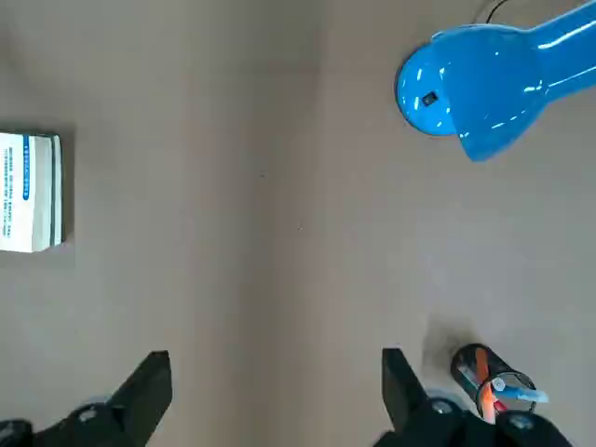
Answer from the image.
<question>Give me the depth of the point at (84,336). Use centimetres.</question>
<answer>roughly 59.2 cm</answer>
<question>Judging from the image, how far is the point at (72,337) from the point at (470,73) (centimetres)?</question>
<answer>roughly 67.0 cm</answer>
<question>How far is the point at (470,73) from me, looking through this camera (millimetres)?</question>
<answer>roughly 249 mm</answer>
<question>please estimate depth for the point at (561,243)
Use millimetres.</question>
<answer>roughly 591 mm</answer>
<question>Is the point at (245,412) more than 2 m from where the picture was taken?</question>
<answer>nope</answer>
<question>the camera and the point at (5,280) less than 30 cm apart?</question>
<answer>nope</answer>
